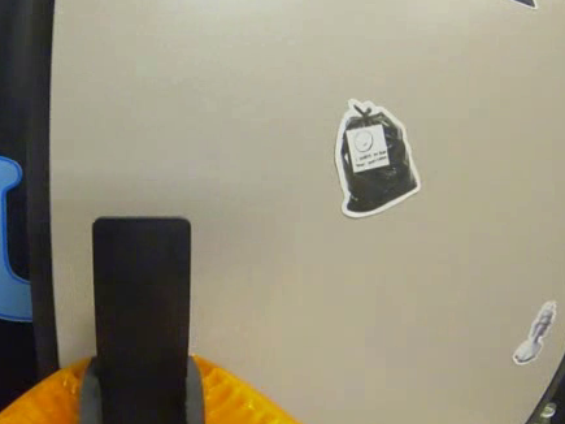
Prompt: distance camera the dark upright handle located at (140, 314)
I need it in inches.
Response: I'd estimate 5.0 in.

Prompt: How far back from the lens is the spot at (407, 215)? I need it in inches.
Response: Somewhere near 8.0 in.

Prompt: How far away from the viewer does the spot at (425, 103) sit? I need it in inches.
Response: It's roughly 7.9 in from the lens.

